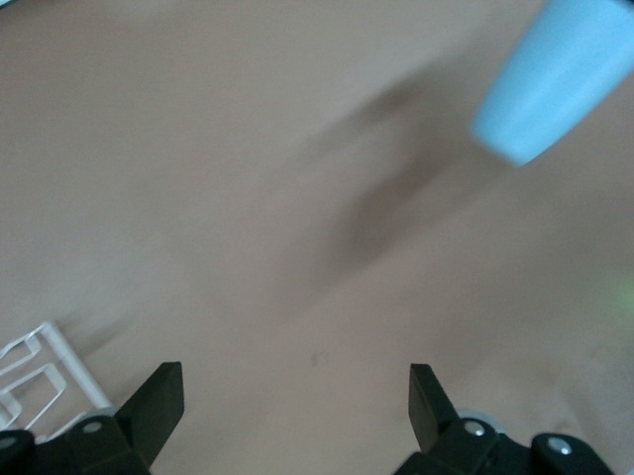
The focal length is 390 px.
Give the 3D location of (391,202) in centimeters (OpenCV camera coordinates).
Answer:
(11.5, -6.3, 61.7)

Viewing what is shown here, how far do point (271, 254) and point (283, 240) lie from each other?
2.8 cm

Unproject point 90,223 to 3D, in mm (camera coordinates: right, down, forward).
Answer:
(-338, -27, 562)

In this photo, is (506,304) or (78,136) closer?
(78,136)

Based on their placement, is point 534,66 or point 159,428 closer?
point 159,428

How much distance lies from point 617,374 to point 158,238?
0.817 m

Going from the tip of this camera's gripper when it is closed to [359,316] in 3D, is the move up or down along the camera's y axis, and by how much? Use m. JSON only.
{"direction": "down", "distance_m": 0.057}

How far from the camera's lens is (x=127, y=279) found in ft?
1.874

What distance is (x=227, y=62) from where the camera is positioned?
0.578 metres

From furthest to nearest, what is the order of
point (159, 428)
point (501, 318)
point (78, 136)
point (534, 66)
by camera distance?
point (501, 318) > point (78, 136) > point (534, 66) > point (159, 428)

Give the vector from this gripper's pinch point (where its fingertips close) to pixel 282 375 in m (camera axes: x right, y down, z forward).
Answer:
(-0.049, 0.149, 0.441)

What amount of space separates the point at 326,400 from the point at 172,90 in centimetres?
53.5

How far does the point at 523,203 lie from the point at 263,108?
0.457 meters

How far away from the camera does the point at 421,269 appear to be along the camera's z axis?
0.627m

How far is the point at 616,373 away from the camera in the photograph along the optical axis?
2.225 ft

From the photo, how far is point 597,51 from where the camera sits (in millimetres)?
307

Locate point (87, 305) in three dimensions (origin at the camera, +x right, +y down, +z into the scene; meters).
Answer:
(-0.345, 0.094, 0.566)

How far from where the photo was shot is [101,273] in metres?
0.566

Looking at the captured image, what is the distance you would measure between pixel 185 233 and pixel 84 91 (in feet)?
0.821

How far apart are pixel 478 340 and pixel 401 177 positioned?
0.998 ft

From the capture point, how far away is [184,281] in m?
0.582

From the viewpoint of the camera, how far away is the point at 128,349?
0.575 meters

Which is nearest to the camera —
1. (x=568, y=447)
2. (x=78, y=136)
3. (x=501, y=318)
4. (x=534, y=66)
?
(x=568, y=447)

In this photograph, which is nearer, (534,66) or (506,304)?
(534,66)

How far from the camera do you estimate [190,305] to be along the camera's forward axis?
1.917 ft

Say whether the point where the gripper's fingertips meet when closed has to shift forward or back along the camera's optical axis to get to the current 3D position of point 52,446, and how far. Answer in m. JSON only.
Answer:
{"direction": "back", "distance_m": 0.061}

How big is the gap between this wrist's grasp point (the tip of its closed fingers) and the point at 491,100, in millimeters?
353
